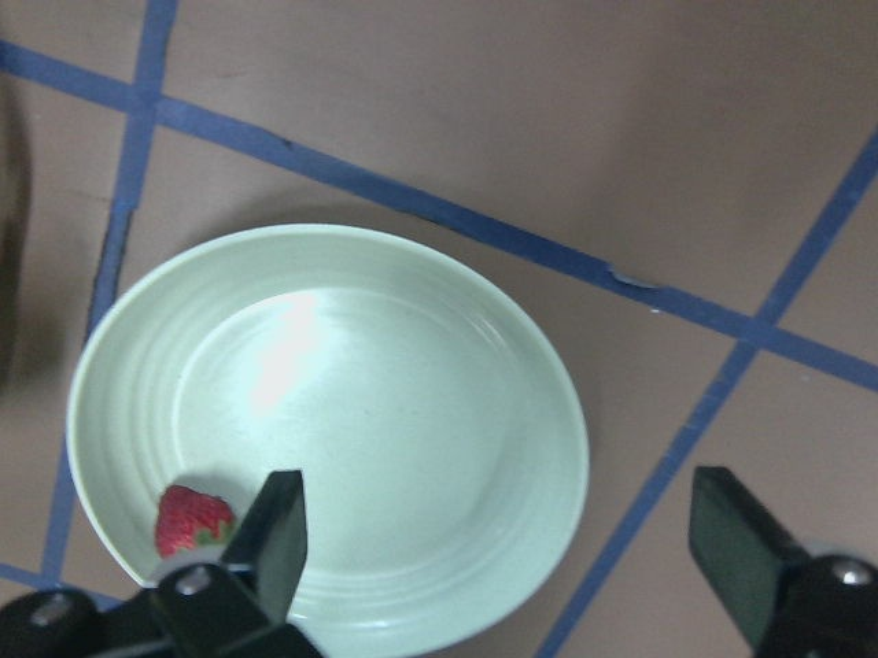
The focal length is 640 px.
How far forward, along the gripper's axis, is the red strawberry at (196, 520) from the tips of the jaws? Tell me briefly. Estimated 8.5 centimetres.
For the gripper to line up with the red strawberry at (196, 520), what vertical move in the gripper's frame is needed? Tell me briefly. Roughly 5.8 centimetres down.
Estimate how far the red strawberry at (196, 520) sits to the left or right of the gripper tips. Tell me briefly. Probably 11.5 centimetres left.
